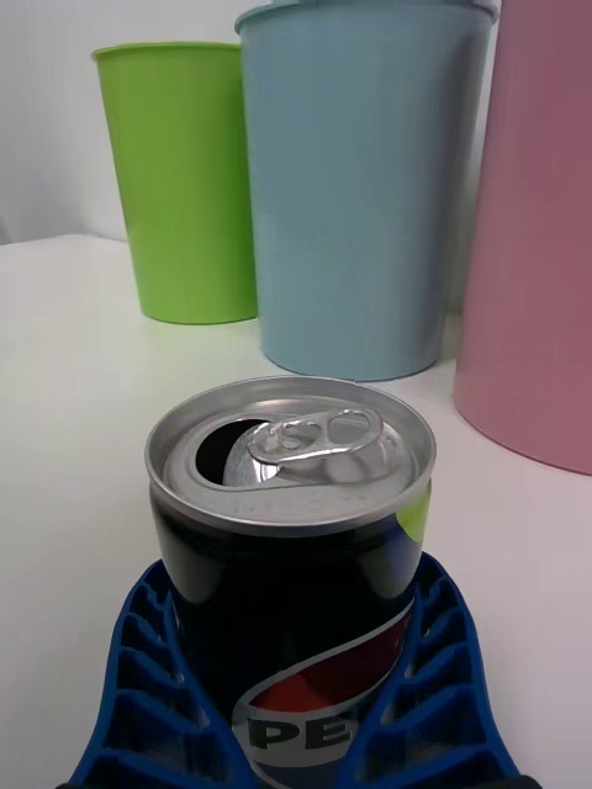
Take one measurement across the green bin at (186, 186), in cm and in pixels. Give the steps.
True span: about 22.1 cm
Edge pixels: (165, 43), (184, 323)
Span in pixels = sqrt((184 - 165)^2 + (323 - 43)^2) = 281 px
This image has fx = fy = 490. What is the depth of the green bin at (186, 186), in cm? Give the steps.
Depth = focal length * true span / span in pixels = 490 * 22.1 / 281 = 38.5 cm
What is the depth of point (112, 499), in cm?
24.0
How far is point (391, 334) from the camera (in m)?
0.34
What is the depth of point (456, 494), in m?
0.24
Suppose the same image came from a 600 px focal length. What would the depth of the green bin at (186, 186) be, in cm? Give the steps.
Depth = focal length * true span / span in pixels = 600 * 22.1 / 281 = 47.2 cm
